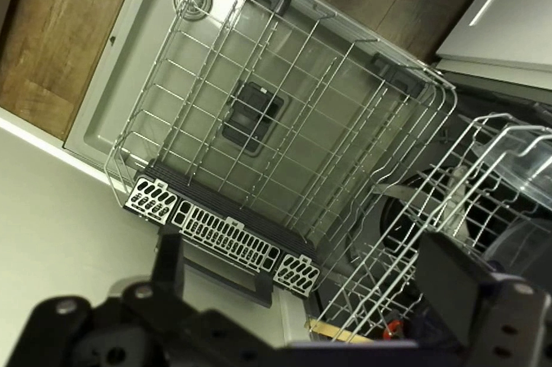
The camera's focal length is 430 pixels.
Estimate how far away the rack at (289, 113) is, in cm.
104.2
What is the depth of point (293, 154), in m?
1.070
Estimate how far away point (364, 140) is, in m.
1.051
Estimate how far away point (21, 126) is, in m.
1.244
